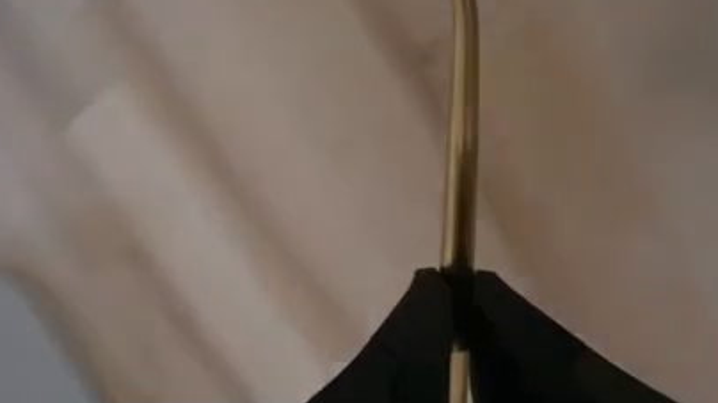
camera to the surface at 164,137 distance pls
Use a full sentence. In this image, the depth of the surface at 164,137 is roughly 206 millimeters.
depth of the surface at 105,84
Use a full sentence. Along the camera's viewing axis, the surface at 105,84 is 208 millimeters out.
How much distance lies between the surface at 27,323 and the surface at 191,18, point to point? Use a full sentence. The surface at 27,323 and the surface at 191,18 are 198 millimeters apart.
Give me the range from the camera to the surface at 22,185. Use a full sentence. The range from the camera to the surface at 22,185 is 252 millimeters.
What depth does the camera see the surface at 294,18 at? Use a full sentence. Looking through the camera, the surface at 294,18 is about 166 millimeters away.
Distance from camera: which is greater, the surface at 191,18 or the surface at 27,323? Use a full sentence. In this photo, of the surface at 191,18 and the surface at 27,323, the more distant one is the surface at 27,323.
